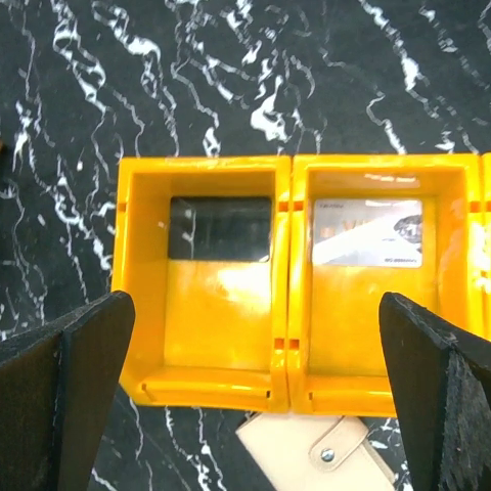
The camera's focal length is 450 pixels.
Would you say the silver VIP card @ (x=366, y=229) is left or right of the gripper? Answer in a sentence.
In the photo, the silver VIP card @ (x=366, y=229) is found to the right of the gripper.
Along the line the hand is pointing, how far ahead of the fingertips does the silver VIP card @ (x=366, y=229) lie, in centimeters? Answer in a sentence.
Moving straight along its axis, the tool tip reaches the level of the silver VIP card @ (x=366, y=229) after 16 centimeters.
